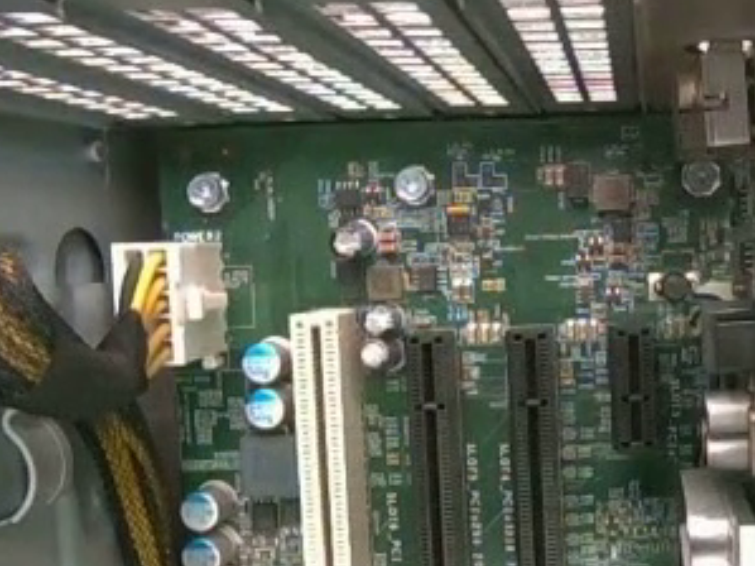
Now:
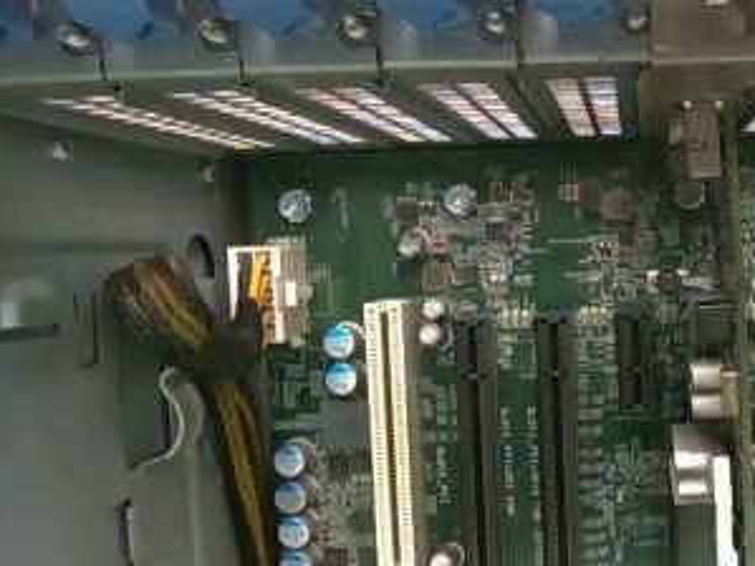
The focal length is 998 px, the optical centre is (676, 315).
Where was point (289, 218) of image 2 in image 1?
[201, 208]
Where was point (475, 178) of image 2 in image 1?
[434, 157]
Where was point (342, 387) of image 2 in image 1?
[265, 419]
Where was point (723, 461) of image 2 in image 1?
[752, 529]
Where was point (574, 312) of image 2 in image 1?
[557, 324]
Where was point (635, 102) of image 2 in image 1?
[631, 36]
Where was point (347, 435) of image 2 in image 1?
[273, 479]
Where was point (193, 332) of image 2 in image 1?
[28, 358]
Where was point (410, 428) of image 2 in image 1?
[350, 469]
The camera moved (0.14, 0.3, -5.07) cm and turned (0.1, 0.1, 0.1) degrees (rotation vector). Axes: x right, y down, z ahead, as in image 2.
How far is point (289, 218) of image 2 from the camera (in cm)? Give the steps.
Match in image 1: (201, 208)
Lens distortion: small
With the camera's turn undone = (201, 208) rotated by (-0.1, -0.1, -0.1) degrees = (199, 211)
Parallax in x = 199 - 289 = -90 px
Pixels from centre = 199 - 676 = -477 px
Depth = (focal length * move right - pixels from centre * move ahead) / parallax = (998 * 0.14 - (-477) * (-5.07)) / (-90) = (139.72 - 2418.39) / (-90) = -2278.67 / (-90) = 25.3 cm
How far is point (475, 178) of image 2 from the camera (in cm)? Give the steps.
Match in image 1: (434, 157)
Lens distortion: small
With the camera's turn undone = (434, 157) rotated by (-0.1, -0.1, -0.1) degrees = (432, 159)
Parallax in x = 432 - 475 = -43 px
Pixels from centre = 432 - 676 = -244 px
Depth = (focal length * move right - pixels from centre * move ahead) / parallax = (998 * 0.14 - (-244) * (-5.07)) / (-43) = (139.72 - 1237.08) / (-43) = -1097.36 / (-43) = 25.5 cm
